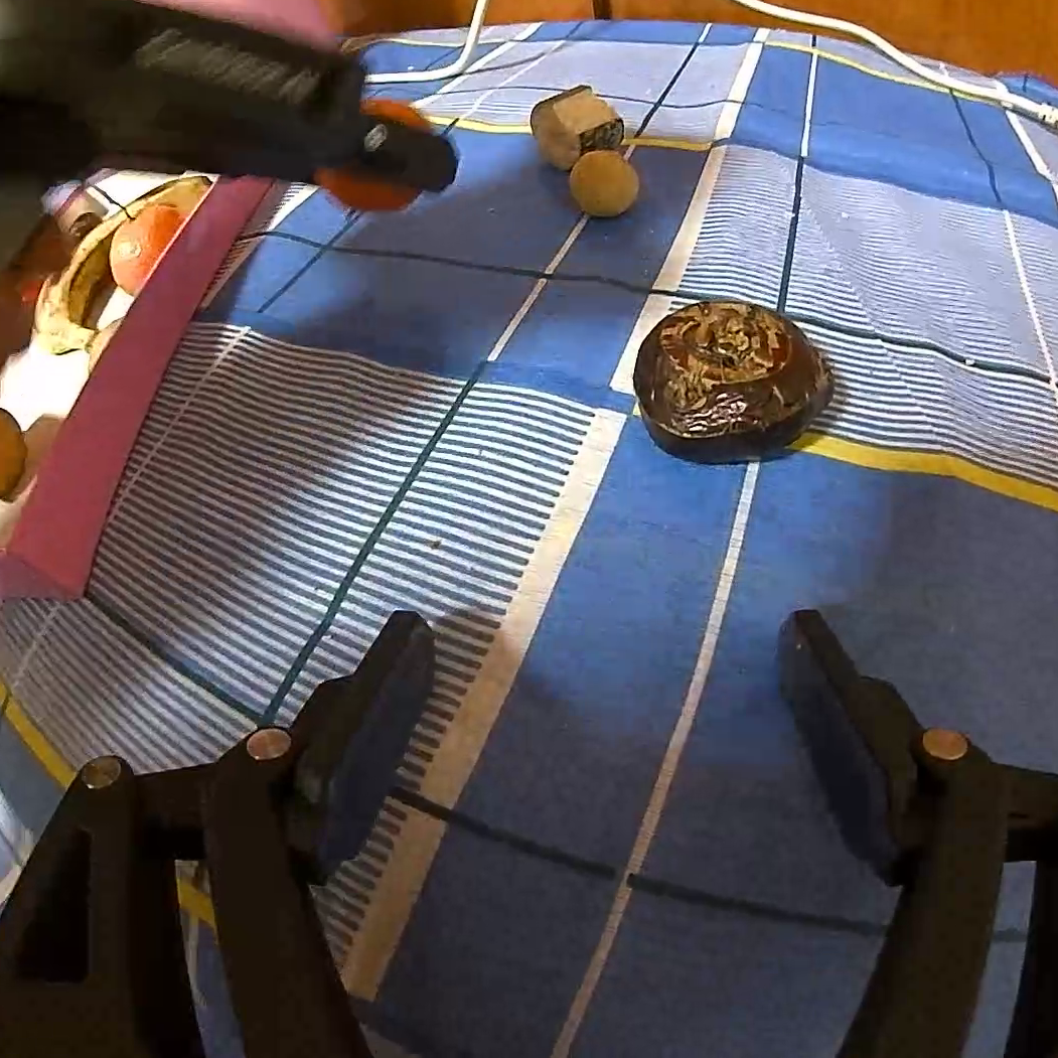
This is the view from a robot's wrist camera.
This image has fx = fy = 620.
**Question:** Assuming x increases rightward, does the dark brown wrinkled fruit near (731, 379) have a smaller x-coordinate than the image's centre pixel?
**Answer:** no

**Question:** If this photo were rotated 180 degrees, which side would the dark brown wrinkled fruit near (731, 379) be on, left or right?
**Answer:** left

